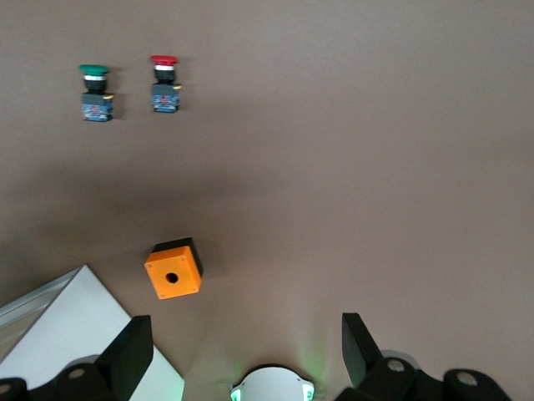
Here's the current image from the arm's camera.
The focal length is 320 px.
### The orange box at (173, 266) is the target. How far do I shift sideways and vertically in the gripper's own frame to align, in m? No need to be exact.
It's 0.15 metres to the left and 0.09 metres down in the gripper's frame.

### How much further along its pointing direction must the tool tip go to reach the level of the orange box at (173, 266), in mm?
About 376 millimetres, forward only.

